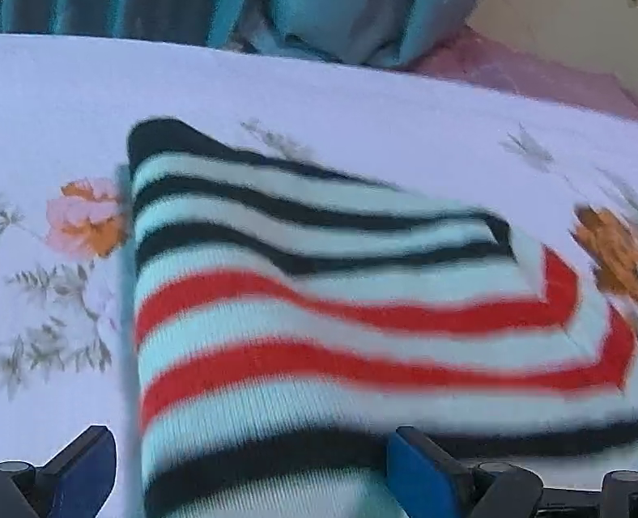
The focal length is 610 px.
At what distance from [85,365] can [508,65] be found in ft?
5.049

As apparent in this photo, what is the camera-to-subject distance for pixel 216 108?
414 millimetres

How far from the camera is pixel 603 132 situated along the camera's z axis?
2.006ft

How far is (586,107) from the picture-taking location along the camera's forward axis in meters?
1.512

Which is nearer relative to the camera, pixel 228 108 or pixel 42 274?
pixel 42 274

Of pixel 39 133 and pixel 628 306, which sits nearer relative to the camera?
pixel 39 133

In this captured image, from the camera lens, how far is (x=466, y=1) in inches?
55.99

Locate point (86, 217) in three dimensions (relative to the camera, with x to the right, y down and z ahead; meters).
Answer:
(-0.117, -0.022, 0.292)

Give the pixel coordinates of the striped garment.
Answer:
[335, 316]

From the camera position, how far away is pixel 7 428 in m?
0.192

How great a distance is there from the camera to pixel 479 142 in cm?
49.7

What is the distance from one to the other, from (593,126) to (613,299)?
0.996 feet

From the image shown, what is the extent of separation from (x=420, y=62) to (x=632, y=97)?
83.6 cm

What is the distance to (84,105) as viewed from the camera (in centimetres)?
37.4

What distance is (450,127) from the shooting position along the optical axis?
0.499m

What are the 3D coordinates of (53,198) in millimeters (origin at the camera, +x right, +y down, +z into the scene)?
(-139, -33, 297)

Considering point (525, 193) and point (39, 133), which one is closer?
point (39, 133)

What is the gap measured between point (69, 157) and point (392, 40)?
1.261m
